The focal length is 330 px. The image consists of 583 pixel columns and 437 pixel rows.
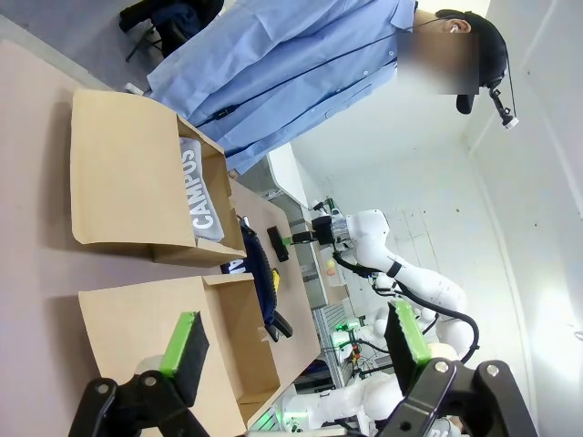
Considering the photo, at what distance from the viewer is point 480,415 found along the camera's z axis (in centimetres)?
7.8

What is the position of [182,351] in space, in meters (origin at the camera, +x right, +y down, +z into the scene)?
(-0.038, 0.045, 0.104)

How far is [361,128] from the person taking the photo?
9.981 ft

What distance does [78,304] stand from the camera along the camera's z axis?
322 millimetres

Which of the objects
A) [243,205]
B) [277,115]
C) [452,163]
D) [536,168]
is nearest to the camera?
[277,115]

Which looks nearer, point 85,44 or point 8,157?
point 8,157

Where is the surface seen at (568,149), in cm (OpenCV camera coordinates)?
(202.4, -53.7, 175.3)

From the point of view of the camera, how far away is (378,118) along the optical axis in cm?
295.2

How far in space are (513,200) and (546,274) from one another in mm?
808

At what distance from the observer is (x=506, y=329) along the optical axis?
2929mm

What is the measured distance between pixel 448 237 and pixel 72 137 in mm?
3606

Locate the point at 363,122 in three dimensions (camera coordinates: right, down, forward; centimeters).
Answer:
(68.3, -95.0, 296.4)

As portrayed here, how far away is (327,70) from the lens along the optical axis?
2.304 feet

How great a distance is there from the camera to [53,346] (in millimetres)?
267

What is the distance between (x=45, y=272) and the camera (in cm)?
28.9

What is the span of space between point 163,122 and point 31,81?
0.219 m

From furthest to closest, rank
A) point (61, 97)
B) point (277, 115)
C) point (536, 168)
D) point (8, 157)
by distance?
point (536, 168) > point (277, 115) > point (61, 97) > point (8, 157)

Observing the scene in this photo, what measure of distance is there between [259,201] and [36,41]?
135.5cm

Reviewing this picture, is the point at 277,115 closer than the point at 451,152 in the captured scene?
Yes

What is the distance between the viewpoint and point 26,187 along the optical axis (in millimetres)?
289

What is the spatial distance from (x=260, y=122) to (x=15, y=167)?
0.588 meters

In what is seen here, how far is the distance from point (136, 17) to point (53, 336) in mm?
2167
